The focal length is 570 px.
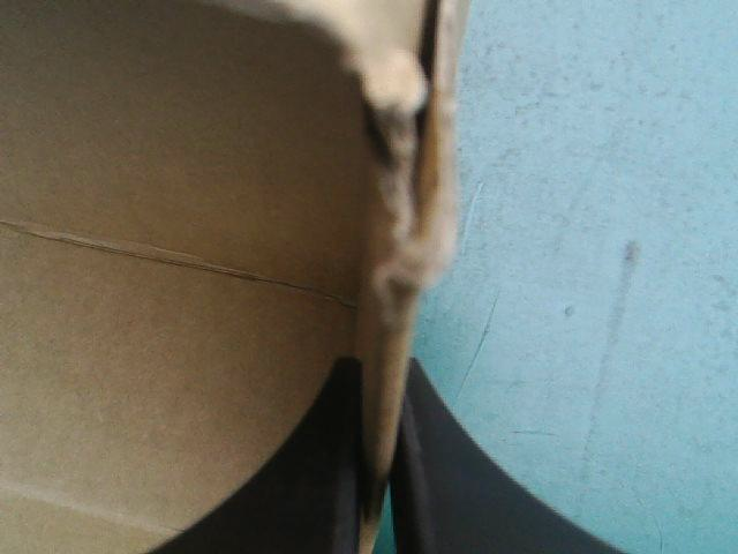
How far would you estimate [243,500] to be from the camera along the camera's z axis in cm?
7.1

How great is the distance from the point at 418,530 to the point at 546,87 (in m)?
0.233

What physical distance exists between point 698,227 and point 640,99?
6.2cm

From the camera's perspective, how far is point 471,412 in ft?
0.821

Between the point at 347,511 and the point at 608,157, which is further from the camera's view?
the point at 608,157

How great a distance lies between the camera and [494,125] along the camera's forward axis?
10.19 inches

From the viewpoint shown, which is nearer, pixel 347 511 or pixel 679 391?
pixel 347 511

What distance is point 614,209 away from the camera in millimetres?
254

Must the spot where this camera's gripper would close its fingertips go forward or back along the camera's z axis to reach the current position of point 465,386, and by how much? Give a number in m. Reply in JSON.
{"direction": "forward", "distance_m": 0.129}

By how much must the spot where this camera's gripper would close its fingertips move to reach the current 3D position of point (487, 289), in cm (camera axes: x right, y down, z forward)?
(5.2, -1.5, 13.2)

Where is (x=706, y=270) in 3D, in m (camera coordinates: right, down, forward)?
(0.148, 0.009, 0.251)

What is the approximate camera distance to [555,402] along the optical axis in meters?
0.250

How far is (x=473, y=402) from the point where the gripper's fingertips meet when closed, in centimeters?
14.0

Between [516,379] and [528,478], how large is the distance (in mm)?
42

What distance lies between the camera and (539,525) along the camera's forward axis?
0.064 meters

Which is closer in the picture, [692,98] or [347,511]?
[347,511]

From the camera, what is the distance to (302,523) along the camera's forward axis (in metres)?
0.065

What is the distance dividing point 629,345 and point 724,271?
0.053 metres

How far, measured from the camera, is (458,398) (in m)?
0.251

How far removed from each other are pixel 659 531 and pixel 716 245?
4.94 inches

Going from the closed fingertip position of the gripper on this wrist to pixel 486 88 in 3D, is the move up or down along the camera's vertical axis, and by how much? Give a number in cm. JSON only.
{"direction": "up", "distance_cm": 10.6}

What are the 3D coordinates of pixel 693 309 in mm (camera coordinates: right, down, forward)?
(142, 26, 251)

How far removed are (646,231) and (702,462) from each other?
10.1cm

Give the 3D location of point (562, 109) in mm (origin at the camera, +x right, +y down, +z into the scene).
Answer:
(88, -63, 258)

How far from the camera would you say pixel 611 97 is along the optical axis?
0.846 ft
